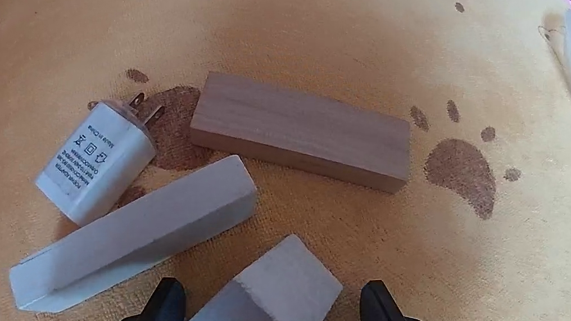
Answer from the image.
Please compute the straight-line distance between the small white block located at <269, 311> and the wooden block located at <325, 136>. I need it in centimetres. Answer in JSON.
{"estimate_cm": 7.1}
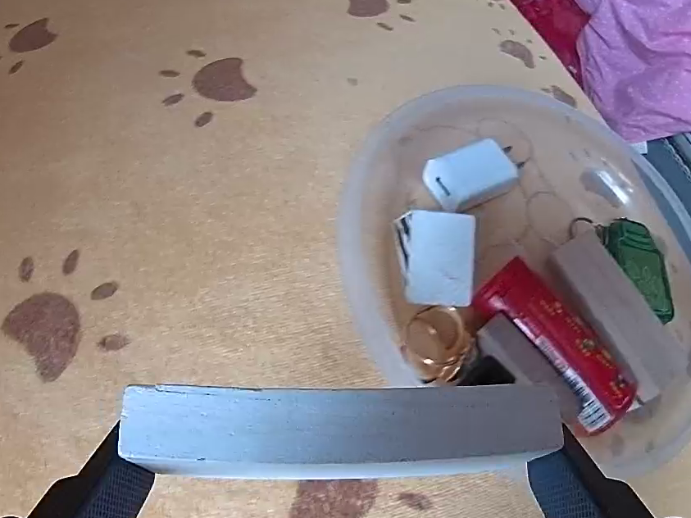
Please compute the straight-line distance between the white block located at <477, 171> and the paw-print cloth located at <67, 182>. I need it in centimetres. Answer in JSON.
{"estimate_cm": 22.2}
